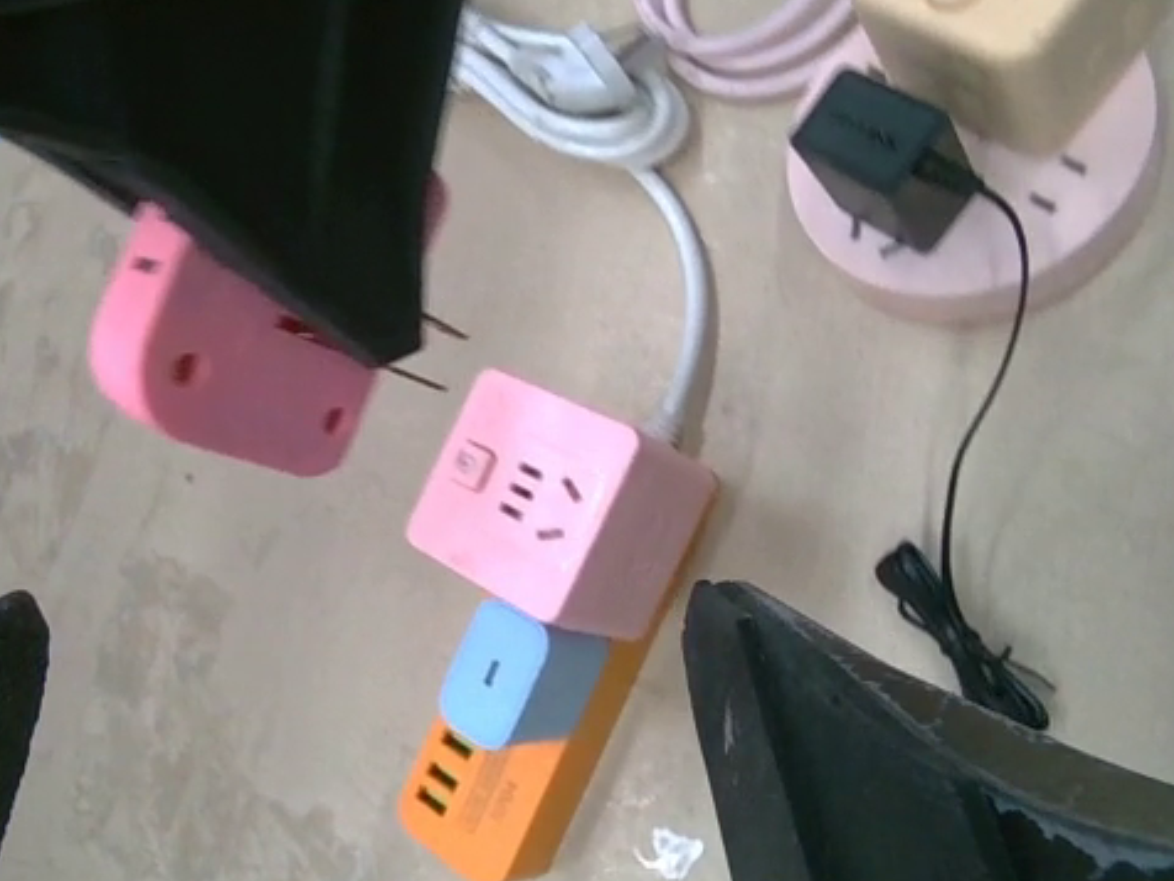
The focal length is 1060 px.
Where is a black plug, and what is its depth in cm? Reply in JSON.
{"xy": [876, 141], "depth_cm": 27.8}
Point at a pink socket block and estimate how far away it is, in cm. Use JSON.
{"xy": [563, 504], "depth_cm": 29.5}
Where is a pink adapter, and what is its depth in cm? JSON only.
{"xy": [215, 368], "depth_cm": 17.9}
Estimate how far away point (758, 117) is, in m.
0.385
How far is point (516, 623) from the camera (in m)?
0.314
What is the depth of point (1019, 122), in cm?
27.8
